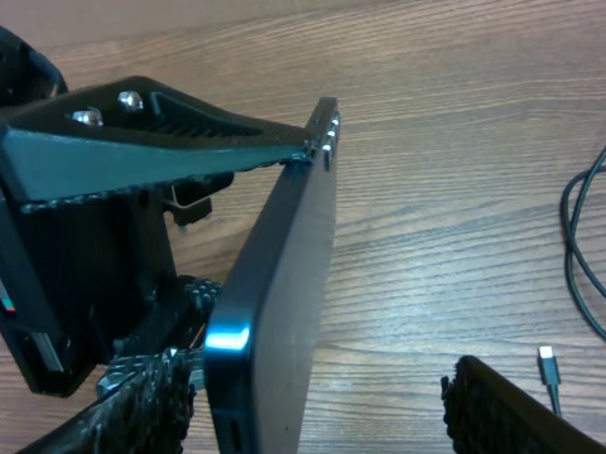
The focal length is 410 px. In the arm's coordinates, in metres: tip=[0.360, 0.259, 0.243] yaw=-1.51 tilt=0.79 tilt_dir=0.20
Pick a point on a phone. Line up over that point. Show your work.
Phone: at (273, 290)
Where the gripper would land: (372, 376)
Offset right in the image ≈ -0.005 m
Offset up in the image ≈ 0.013 m
Image right, in the arm's axes = (cos(yaw), sin(yaw)) = (cos(-1.51), sin(-1.51)) = (0.061, -0.998)
Image up, in the arm's axes = (-sin(yaw), cos(yaw)) = (0.998, 0.061)
Move = offset right * image right + offset up * image up = -0.005 * (0.061, -0.998) + 0.013 * (0.998, 0.061) = (0.013, 0.006) m
Target = tip + move = (0.360, 0.259) + (0.013, 0.006) = (0.373, 0.265) m
Distance to move = sqrt(0.013^2 + 0.006^2) = 0.014 m
Lined up before moving (within 0.02 m)? 0.014 < 0.02, so yes
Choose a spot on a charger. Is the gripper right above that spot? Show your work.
Charger: at (570, 240)
Where the gripper would land: (372, 376)
Offset right in the image ≈ 0.166 m
Offset up in the image ≈ 0.105 m
Image right, in the arm's axes = (cos(yaw), sin(yaw)) = (cos(-1.51), sin(-1.51)) = (0.061, -0.998)
Image up, in the arm's axes = (-sin(yaw), cos(yaw)) = (0.998, 0.061)
Move = offset right * image right + offset up * image up = 0.166 * (0.061, -0.998) + 0.105 * (0.998, 0.061) = (0.115, -0.159) m
Target = tip + move = (0.360, 0.259) + (0.115, -0.159) = (0.475, 0.100) m
Distance to move = sqrt(0.115^2 + (-0.159)^2) = 0.196 m
Lined up (within 0.02 m)? 0.196 >= 0.02, so no
